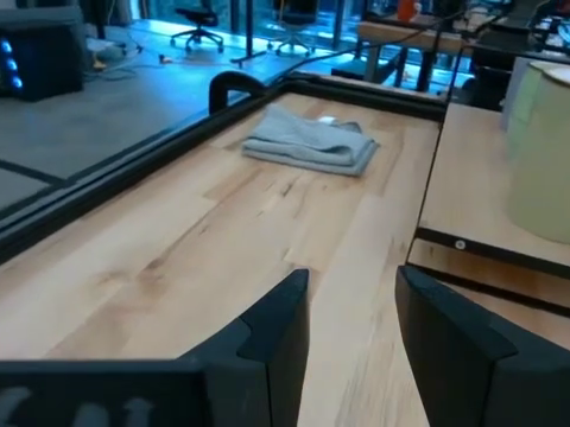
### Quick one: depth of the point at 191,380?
Roughly 3.5 cm from the viewpoint.

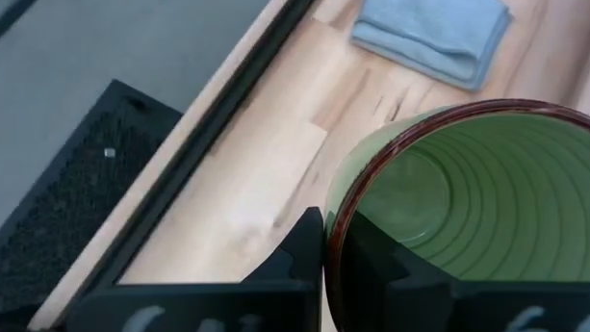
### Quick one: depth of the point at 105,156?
Roughly 107.2 cm from the viewpoint.

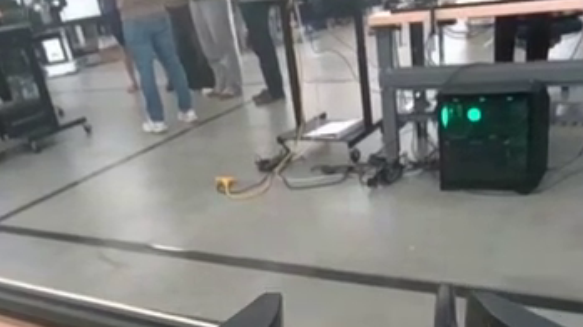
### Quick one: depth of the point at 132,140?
Roughly 455.5 cm from the viewpoint.

